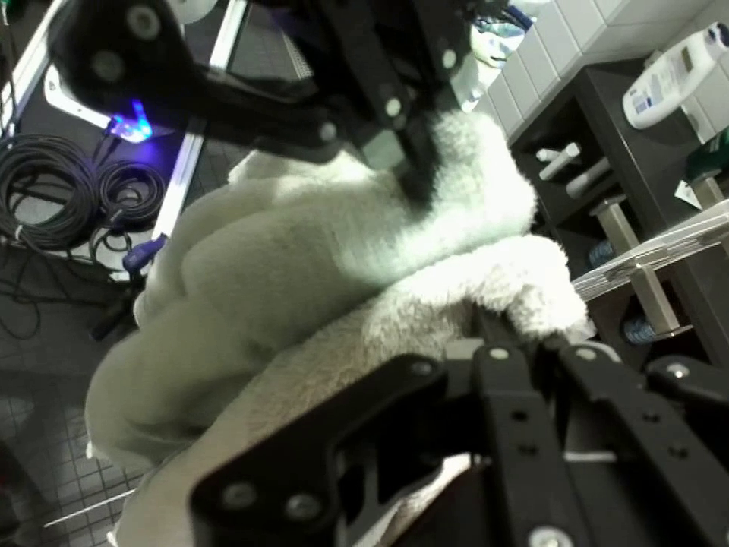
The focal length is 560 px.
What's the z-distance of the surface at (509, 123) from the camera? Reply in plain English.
Depth: 131.2 centimetres.
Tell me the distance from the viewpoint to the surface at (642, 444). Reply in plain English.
Approximately 8.6 centimetres.
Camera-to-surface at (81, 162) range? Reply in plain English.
It's 88.4 centimetres away.
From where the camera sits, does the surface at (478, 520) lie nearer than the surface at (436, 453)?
yes
